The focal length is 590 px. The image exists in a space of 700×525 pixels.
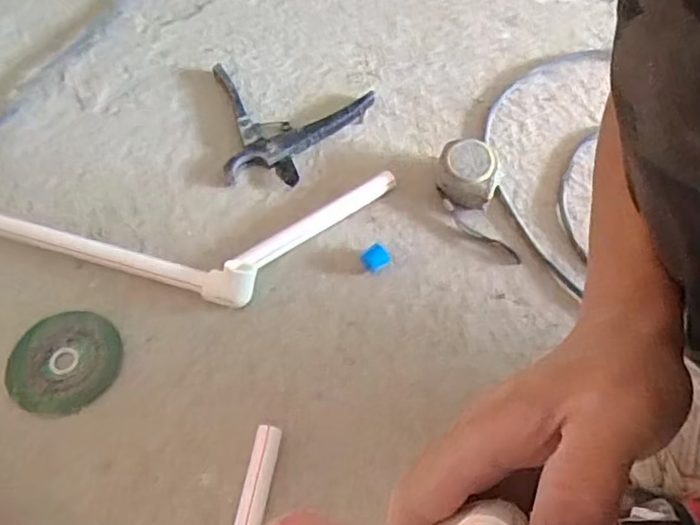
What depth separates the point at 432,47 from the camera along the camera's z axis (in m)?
0.721

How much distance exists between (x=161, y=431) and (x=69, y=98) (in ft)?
1.272

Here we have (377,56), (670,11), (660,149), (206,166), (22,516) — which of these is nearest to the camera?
(670,11)

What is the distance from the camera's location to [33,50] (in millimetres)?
698

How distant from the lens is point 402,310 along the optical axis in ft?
1.829

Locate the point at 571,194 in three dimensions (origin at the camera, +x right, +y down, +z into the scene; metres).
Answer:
(0.237, -0.073, 0.623)

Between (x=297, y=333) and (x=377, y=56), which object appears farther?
(x=377, y=56)

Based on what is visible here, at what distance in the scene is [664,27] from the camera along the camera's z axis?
15.8 centimetres

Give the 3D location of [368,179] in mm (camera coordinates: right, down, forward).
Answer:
(20, -89, 627)

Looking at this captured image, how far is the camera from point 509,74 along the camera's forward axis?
0.709 m

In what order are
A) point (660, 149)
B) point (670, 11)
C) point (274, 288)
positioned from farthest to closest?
point (274, 288)
point (660, 149)
point (670, 11)

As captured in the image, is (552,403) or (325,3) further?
(325,3)

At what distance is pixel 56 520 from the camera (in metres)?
0.469

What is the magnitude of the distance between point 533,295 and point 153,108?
1.499 ft

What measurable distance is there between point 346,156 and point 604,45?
367 mm

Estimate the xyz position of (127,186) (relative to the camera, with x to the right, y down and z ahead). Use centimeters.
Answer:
(-22.8, -7.8, 61.4)

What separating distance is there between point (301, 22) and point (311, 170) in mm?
228

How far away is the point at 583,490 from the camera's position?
0.192 meters

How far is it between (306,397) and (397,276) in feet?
0.474

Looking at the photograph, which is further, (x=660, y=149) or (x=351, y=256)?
(x=351, y=256)

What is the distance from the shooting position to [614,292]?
26.8 centimetres

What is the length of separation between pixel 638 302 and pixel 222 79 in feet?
1.790

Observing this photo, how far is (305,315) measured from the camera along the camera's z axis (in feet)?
1.816
